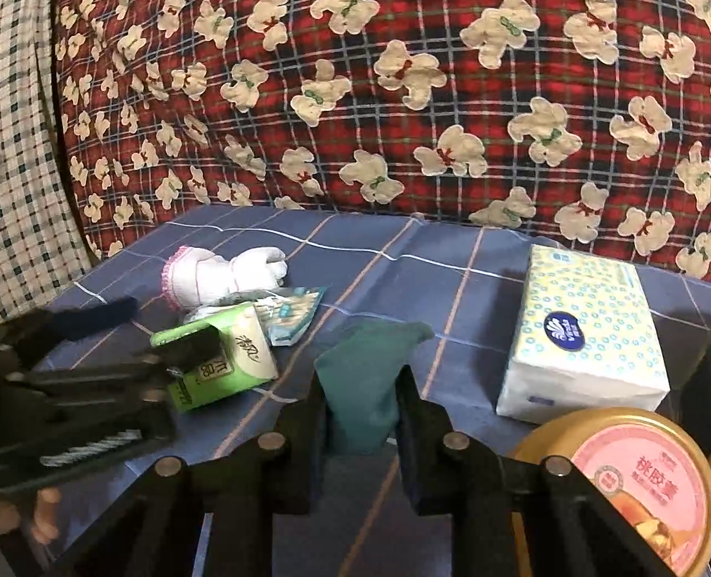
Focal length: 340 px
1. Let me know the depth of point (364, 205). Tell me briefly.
Roughly 16.2 inches.
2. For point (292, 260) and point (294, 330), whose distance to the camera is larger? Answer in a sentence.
Point (292, 260), it's more distant.
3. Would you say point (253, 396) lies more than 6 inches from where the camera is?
Yes.
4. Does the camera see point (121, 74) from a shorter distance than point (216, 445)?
No.
